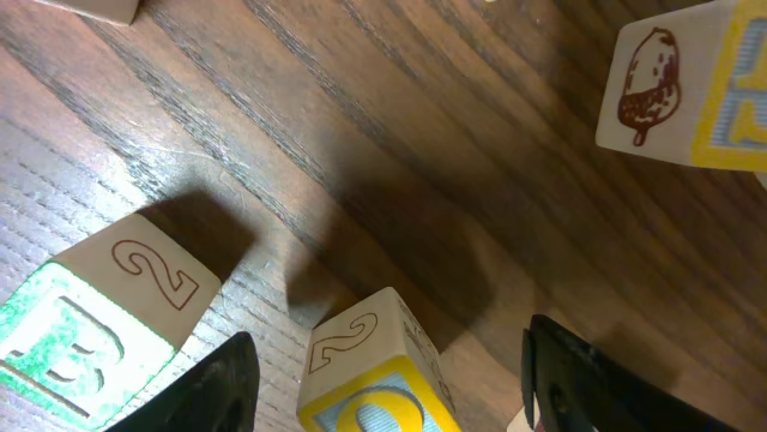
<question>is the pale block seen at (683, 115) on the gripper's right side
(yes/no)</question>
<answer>Yes.</answer>
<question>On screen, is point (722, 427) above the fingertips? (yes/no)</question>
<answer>No.</answer>
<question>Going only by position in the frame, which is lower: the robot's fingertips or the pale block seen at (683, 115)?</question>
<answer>The robot's fingertips.</answer>
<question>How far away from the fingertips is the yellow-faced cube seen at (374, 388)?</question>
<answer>Roughly 1.2 centimetres.</answer>
